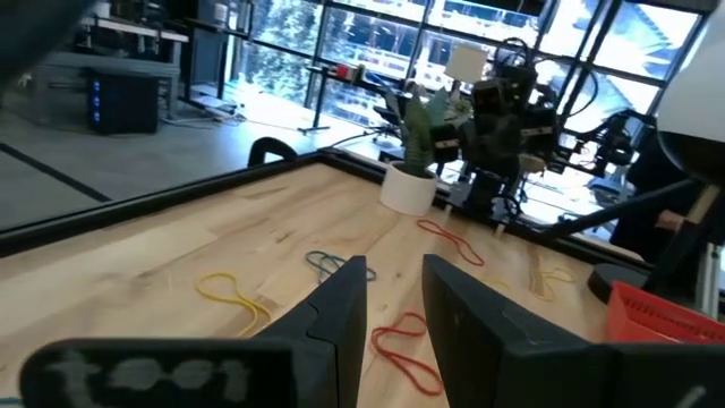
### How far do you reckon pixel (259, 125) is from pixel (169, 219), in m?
3.960

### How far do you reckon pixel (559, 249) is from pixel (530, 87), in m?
0.319

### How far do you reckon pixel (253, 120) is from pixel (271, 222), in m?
3.992

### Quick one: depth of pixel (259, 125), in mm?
4176

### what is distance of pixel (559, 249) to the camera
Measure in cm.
70.5

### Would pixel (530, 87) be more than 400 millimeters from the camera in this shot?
Yes

